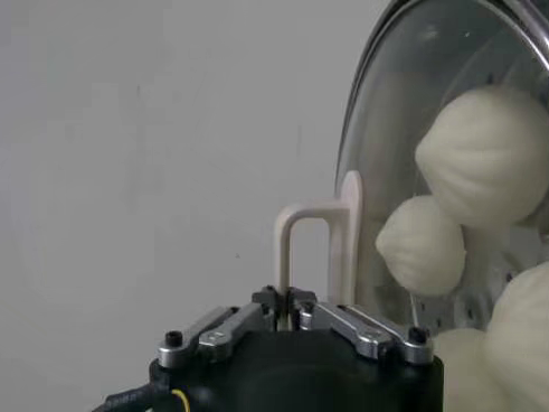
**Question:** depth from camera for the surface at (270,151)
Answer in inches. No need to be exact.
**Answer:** Its depth is about 20 inches.

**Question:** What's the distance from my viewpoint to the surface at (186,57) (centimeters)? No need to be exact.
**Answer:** The surface at (186,57) sits about 48 centimeters away.

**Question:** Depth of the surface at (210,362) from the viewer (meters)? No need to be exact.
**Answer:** I'd say 0.15 meters.

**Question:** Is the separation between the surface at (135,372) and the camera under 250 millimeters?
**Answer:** No.

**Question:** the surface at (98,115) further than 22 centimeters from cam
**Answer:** Yes.

